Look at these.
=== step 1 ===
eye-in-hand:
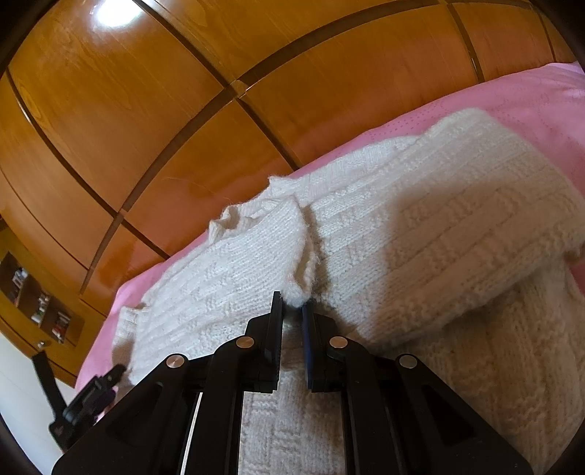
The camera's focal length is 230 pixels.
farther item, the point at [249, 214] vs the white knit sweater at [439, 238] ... point at [249, 214]
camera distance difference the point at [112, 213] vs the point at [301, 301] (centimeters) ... 28
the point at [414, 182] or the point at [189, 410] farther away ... point at [414, 182]
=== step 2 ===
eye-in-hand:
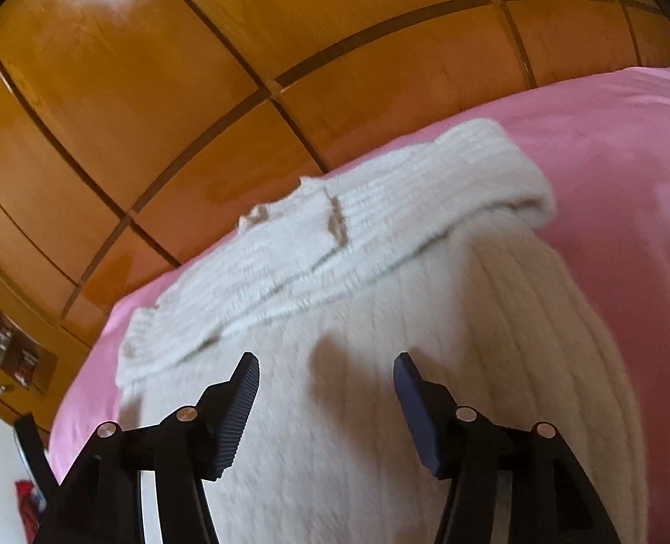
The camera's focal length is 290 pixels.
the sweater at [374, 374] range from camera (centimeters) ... 12
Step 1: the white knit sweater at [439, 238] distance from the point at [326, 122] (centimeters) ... 27
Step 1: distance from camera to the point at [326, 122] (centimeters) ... 29
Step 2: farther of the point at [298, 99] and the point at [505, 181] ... point at [298, 99]
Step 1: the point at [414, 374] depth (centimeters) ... 6
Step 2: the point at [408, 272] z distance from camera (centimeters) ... 15
